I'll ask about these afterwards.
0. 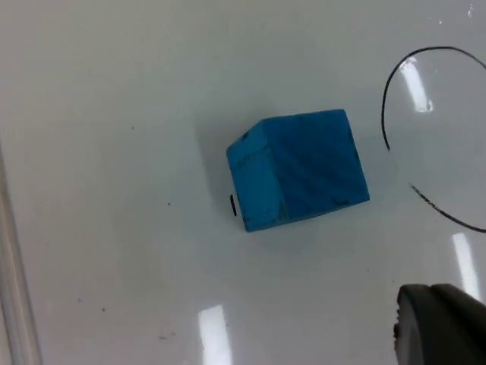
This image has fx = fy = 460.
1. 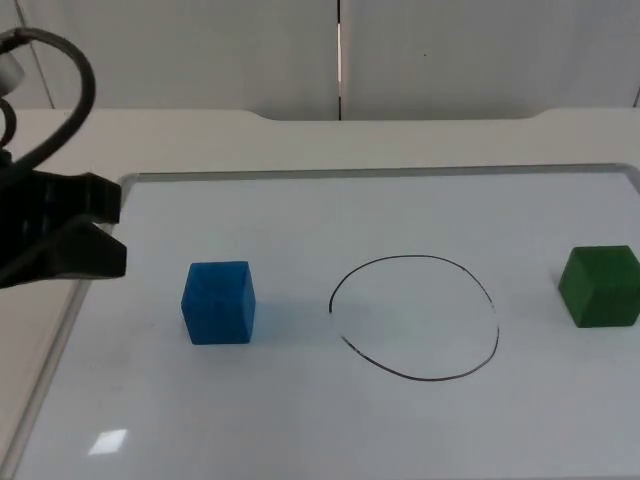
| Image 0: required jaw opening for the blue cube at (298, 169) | 2.7 in |
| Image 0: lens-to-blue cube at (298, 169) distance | 8.8 in |
